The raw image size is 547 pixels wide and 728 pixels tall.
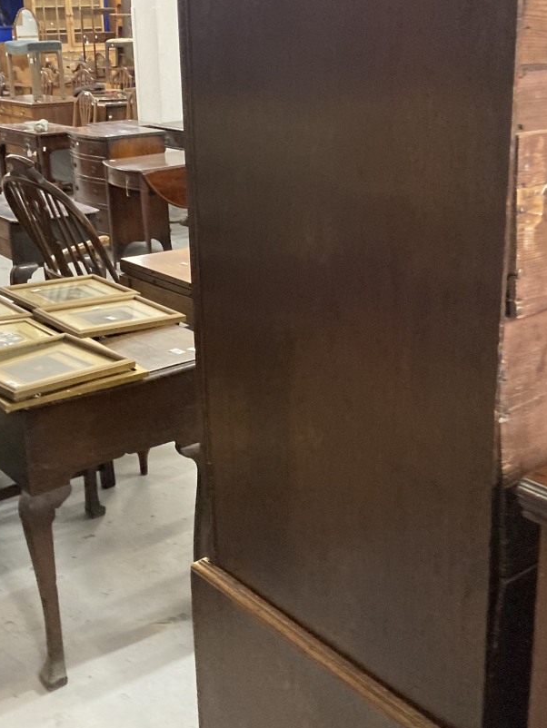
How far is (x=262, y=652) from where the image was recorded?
1.38m

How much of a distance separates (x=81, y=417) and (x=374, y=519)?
1035mm

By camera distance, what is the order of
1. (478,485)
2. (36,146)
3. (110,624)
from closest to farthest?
(478,485)
(110,624)
(36,146)

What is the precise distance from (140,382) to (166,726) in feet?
2.44

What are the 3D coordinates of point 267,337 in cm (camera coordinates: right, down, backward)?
(-1, -4, -122)

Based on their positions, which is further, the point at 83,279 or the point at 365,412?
the point at 83,279

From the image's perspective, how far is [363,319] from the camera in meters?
1.06

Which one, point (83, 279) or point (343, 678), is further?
point (83, 279)

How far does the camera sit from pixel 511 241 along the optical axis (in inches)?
34.4

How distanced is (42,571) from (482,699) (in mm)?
1276

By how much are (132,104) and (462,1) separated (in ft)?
25.5

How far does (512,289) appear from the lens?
892 mm

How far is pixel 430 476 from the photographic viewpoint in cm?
104

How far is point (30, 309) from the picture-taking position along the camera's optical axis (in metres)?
2.50

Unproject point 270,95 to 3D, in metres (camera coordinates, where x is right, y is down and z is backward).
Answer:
(0.00, -0.32, -1.10)

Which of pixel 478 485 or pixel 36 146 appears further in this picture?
pixel 36 146

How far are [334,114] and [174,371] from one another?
117 cm

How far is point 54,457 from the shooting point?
6.56ft

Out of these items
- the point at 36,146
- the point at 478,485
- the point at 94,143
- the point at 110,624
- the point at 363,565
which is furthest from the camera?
the point at 36,146

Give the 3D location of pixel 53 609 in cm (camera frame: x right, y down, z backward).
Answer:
(-50, 55, -210)

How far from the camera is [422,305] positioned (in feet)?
3.23

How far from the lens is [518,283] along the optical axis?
892 mm

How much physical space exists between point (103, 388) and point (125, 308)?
498mm
